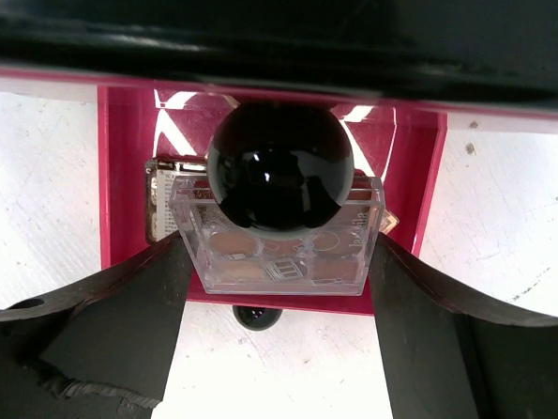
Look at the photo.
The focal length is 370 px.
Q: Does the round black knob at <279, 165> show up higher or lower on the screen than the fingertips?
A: Higher.
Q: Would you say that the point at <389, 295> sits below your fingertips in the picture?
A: Yes.
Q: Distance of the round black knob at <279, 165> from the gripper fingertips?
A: 85 millimetres.
